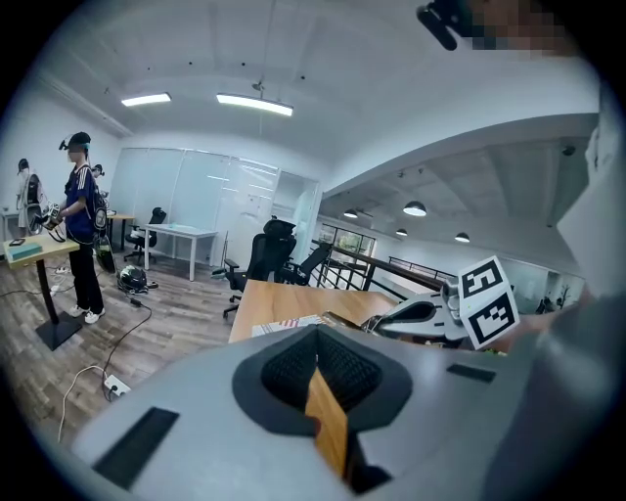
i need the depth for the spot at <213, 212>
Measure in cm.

around 263.7 cm

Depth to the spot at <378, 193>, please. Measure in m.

around 4.531 m

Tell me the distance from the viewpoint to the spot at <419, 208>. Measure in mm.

around 2521 mm

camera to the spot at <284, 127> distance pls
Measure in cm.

around 260.2 cm

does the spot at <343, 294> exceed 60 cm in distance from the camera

yep

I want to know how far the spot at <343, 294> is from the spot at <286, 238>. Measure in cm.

around 76.4 cm

